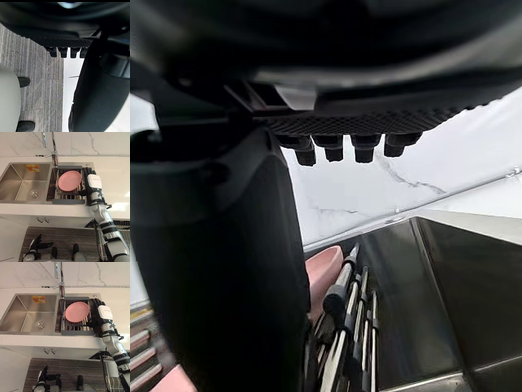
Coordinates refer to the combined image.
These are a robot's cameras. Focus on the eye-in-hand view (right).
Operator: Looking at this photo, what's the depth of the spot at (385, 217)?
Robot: Looks like 45.9 centimetres.
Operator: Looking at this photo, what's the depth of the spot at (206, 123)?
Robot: Looks like 5.4 centimetres.
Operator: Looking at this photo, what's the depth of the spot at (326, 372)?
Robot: Looks like 8.3 centimetres.
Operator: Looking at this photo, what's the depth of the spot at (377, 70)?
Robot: Looks like 4.7 centimetres.
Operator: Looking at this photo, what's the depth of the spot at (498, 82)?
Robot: Looks like 4.9 centimetres.
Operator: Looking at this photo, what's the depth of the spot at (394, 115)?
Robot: Looks like 6.3 centimetres.
